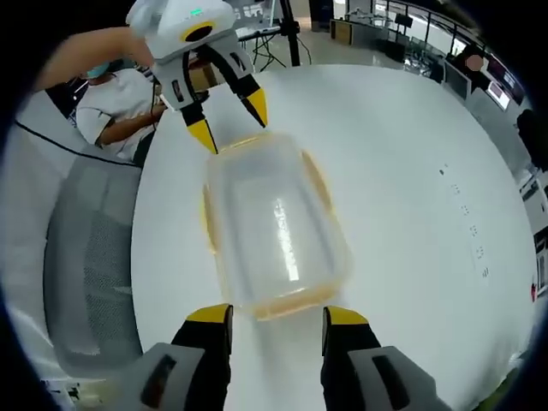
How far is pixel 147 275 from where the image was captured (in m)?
0.225

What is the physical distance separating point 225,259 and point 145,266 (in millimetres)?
150

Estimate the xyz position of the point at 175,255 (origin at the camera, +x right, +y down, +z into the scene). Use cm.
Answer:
(-14.5, 5.2, 23.0)

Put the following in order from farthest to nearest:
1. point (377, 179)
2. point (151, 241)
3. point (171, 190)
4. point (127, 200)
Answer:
point (127, 200)
point (171, 190)
point (151, 241)
point (377, 179)

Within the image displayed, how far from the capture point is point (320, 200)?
8.89 inches

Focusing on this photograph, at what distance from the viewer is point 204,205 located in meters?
0.244

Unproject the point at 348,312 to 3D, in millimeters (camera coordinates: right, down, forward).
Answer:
(43, 56, 92)

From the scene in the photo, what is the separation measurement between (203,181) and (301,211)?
16.4 cm

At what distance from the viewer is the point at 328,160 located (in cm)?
24.8

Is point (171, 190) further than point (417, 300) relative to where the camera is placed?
Yes

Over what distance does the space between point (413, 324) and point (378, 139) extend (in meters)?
0.288

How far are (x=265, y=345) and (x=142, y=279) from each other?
8.47 inches

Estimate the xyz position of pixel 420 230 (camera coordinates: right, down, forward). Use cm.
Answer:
(19.7, 1.4, 18.6)

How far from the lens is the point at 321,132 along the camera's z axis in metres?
0.273

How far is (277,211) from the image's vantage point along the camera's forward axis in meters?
0.230

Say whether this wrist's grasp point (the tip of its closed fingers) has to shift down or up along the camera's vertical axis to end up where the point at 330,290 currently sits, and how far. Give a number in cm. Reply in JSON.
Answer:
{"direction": "down", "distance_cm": 2.3}

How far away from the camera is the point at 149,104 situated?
579mm

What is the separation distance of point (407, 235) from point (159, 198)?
395mm

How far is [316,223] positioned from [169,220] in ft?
0.734

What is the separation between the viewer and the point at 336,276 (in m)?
0.188

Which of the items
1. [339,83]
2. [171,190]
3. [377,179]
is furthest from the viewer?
[339,83]

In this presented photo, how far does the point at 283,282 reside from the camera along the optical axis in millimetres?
195

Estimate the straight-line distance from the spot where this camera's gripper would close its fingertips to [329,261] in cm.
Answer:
8.5

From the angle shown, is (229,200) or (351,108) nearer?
(229,200)

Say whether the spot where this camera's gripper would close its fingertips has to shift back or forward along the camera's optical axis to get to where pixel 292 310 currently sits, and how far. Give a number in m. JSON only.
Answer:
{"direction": "forward", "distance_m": 0.054}

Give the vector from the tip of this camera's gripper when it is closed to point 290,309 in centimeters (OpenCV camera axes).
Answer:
(0.6, 4.4, 5.4)
